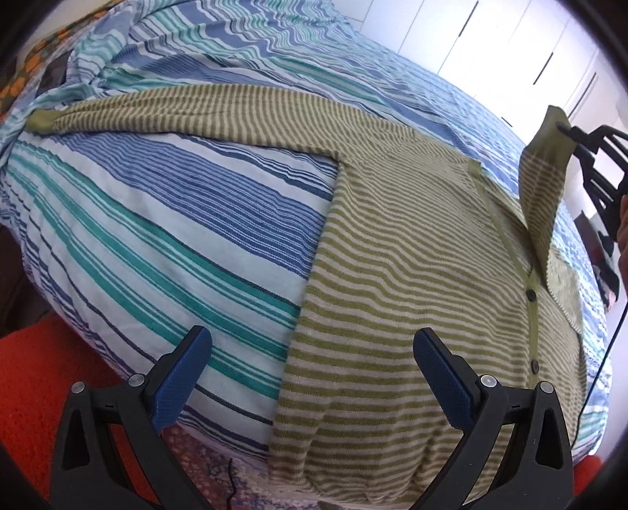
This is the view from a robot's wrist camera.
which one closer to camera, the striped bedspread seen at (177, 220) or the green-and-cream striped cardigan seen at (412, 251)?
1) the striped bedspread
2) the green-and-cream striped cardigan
1
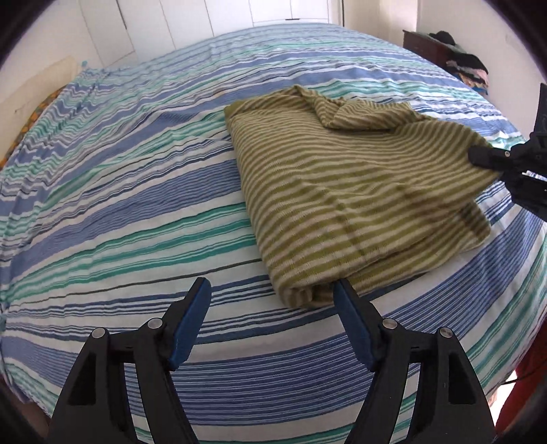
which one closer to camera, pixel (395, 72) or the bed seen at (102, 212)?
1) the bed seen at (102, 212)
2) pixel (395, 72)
1
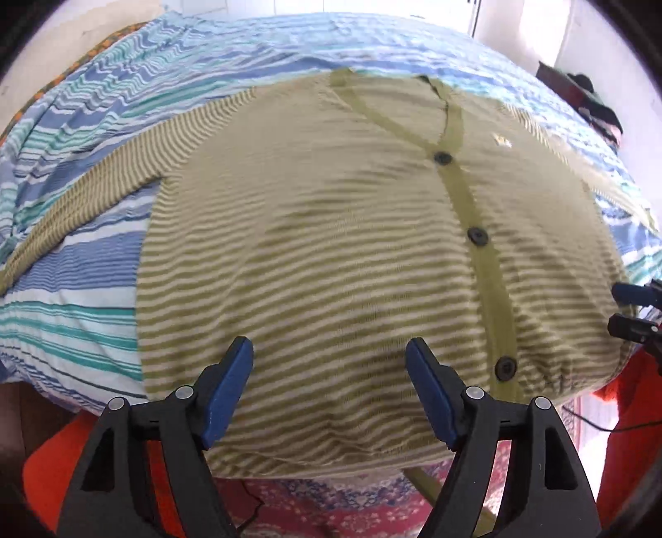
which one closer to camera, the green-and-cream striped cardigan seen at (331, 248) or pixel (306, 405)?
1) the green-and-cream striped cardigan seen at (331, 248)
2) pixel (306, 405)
2
